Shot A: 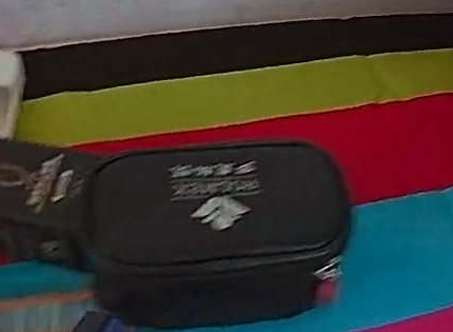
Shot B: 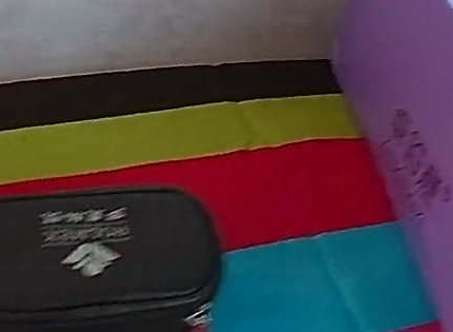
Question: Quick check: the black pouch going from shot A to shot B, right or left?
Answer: Left.

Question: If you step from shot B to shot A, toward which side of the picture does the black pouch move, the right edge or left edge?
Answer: Right edge.

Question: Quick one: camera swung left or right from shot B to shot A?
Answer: Left.

